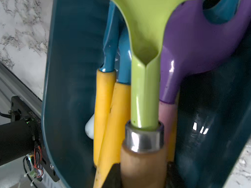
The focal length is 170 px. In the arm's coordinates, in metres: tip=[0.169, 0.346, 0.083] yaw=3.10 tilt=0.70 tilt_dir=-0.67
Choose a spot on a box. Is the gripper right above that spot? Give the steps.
Box: pixel (65, 89)
Spot straight below the gripper: (185, 134)
Error right in the image ≈ -0.110 m
Error up in the image ≈ 0.033 m
Image right, in the arm's axes = (cos(yaw), sin(yaw)) = (cos(3.10), sin(3.10)) = (-0.999, 0.042)
Image up, in the arm's axes = (-sin(yaw), cos(yaw)) = (-0.042, -0.999)
Move = error right * image right + error up * image up = -0.110 * (-0.999, 0.042) + 0.033 * (-0.042, -0.999) = (0.109, -0.038) m
New position = tip + move = (0.169, 0.346) + (0.109, -0.038) = (0.278, 0.308) m
Length of the move = sqrt(0.109^2 + (-0.038)^2) = 0.115 m
Lined up (within 0.02 m)? 0.115 >= 0.02, so no
